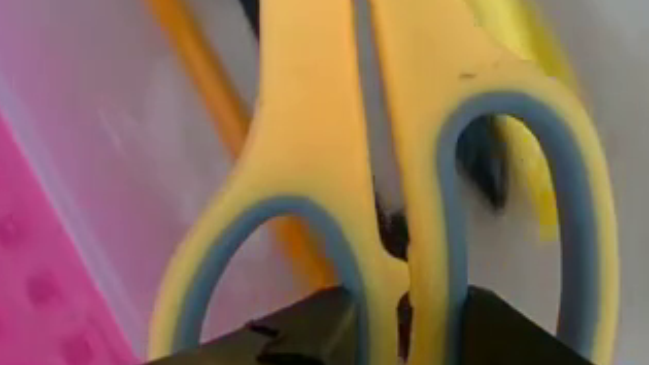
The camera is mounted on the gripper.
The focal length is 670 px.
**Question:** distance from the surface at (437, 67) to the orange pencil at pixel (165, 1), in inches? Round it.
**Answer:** I'd say 3 inches.

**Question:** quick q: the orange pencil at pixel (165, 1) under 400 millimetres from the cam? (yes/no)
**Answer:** yes

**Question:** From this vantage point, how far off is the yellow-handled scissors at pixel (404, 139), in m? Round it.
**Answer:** Maybe 0.10 metres.

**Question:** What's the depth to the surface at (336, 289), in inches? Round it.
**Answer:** Its depth is about 4 inches.

